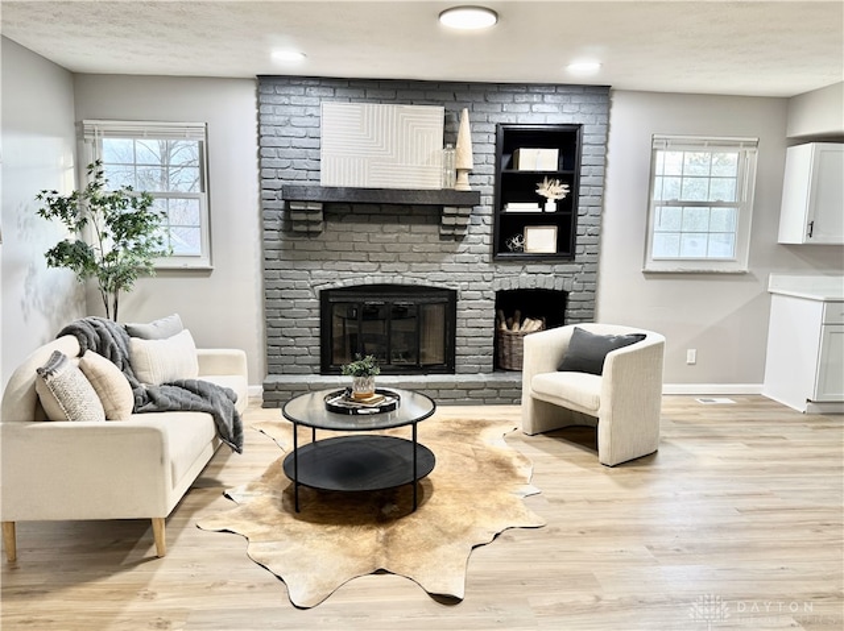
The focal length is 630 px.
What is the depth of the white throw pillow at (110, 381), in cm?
280.5
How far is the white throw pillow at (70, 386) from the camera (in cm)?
253.5
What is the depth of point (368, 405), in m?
3.13
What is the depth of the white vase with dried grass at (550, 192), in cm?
494.1
